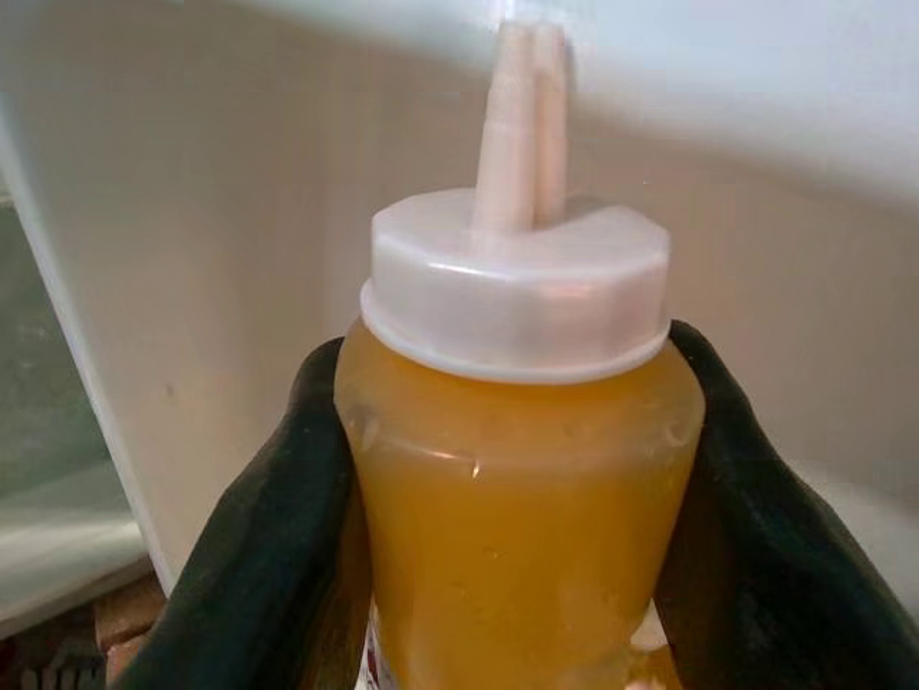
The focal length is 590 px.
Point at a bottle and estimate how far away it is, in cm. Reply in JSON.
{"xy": [519, 403], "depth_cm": 5.9}
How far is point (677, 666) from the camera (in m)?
0.073
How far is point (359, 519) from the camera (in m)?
0.064
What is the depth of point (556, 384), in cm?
5.9
